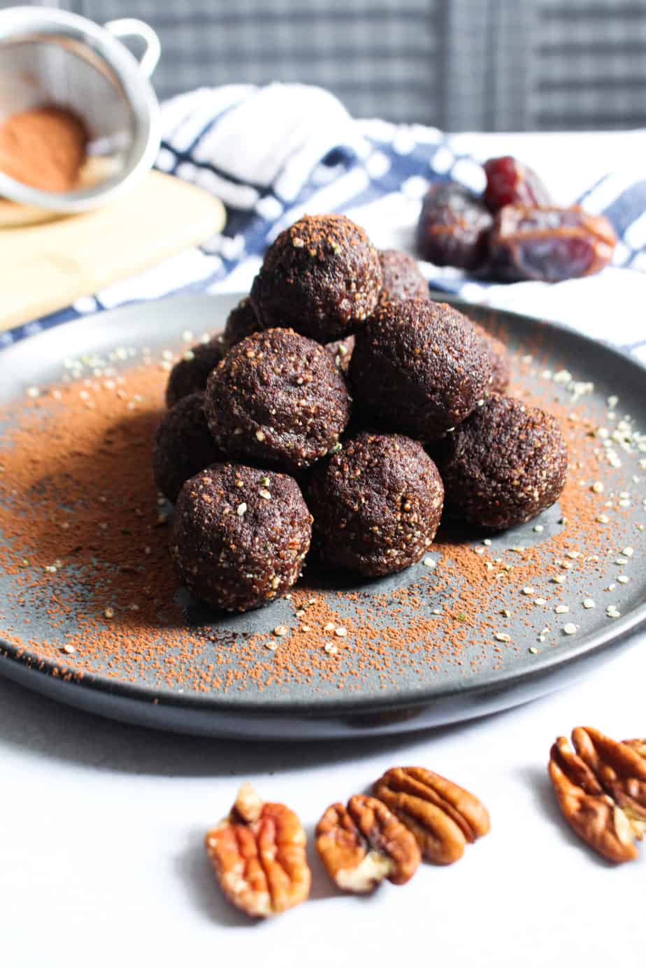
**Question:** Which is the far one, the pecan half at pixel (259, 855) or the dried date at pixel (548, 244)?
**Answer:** The dried date, I'd say.

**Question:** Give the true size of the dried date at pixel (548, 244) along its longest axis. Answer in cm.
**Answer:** close to 4 cm

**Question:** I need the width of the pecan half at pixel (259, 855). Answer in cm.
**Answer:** Somewhere near 2 cm.

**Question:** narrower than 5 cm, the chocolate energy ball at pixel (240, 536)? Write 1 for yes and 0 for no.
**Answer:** 1

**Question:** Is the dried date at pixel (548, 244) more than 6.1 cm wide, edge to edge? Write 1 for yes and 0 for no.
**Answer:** 0

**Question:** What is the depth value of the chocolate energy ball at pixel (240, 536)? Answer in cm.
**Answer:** Roughly 35 cm.

